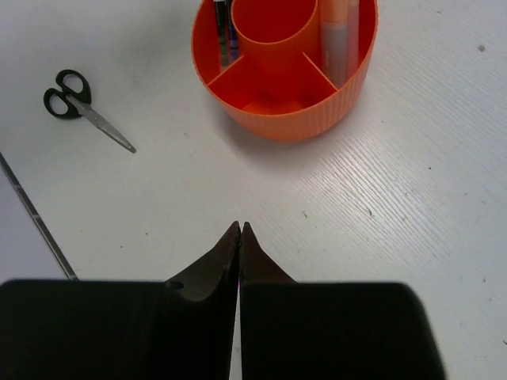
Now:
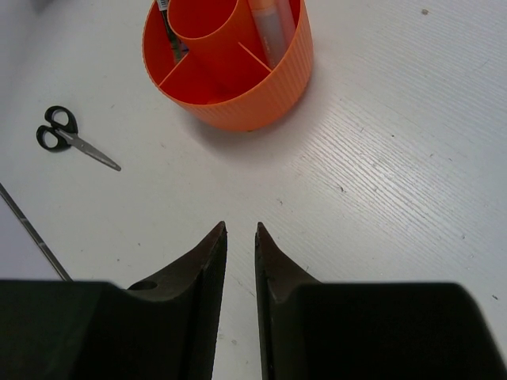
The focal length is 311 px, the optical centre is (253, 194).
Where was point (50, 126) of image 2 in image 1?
[60, 90]
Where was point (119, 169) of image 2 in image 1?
[134, 151]
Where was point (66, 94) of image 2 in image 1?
[83, 59]
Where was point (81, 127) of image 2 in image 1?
[96, 97]
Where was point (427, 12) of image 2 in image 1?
[484, 49]
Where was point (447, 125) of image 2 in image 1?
[486, 167]
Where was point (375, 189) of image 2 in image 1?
[403, 219]
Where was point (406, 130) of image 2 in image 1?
[444, 165]
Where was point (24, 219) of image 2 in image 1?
[18, 186]
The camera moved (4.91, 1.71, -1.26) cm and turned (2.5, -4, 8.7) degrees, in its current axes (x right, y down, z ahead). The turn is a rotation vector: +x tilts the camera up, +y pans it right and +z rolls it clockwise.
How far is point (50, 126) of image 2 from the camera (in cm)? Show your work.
In image 1: (60, 90)
Lens distortion: small
With the camera's turn undone = (60, 90) rotated by (-2.5, 4, -8.7) degrees = (79, 136)
Shift in x = 79 − 50 = 29 px
Pixels from centre = 79 − 253 = -174 px
Depth = (focal length × move right − pixels from centre × move ahead) / shift = (311 × 4.91 − (-174) × (-1.26)) / 29 = (1527.01 − 219.24) / 29 = 1307.77 / 29 = 45.1 cm
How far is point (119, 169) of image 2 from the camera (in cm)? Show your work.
In image 1: (134, 151)
Lens distortion: small
With the camera's turn undone = (134, 151) rotated by (-2.5, 4, -8.7) degrees = (155, 182)
Shift in x = 155 − 119 = 36 px
Pixels from centre = 155 − 253 = -98 px
Depth = (focal length × move right − pixels from centre × move ahead) / shift = (311 × 4.91 − (-98) × (-1.26)) / 36 = (1527.01 − 123.48) / 36 = 1403.53 / 36 = 39.0 cm
